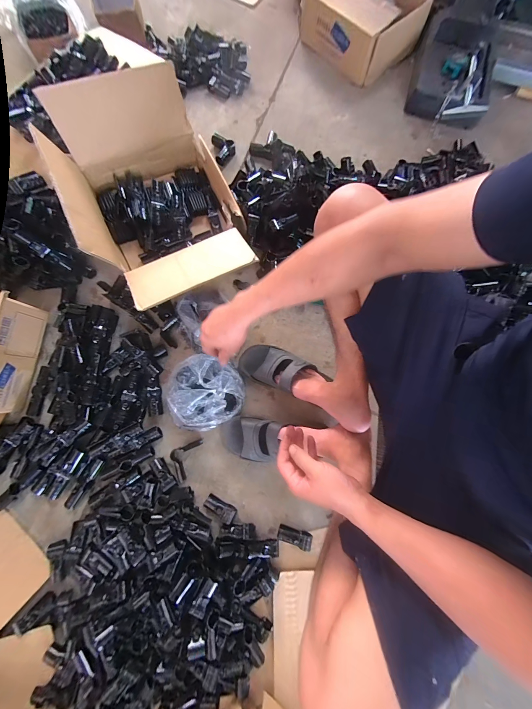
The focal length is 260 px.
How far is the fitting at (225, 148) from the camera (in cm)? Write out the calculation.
Edges: (215, 133), (223, 167)
Physical size: about 11.8 cm
Size in pixels = sqrt((223 - 215)^2 + (167 - 133)^2) = 35 px
Distance from the camera = focal length * physical size / size in pixels = 260 * 11.8 / 35 = 87.7 cm
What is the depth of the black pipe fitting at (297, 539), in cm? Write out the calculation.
Edges: (277, 532), (312, 543)
Physical size: about 8.7 cm
Size in pixels = sqrt((312 - 277)^2 + (543 - 532)^2) = 37 px
Distance from the camera = focal length * physical size / size in pixels = 260 * 8.7 / 37 = 61.1 cm
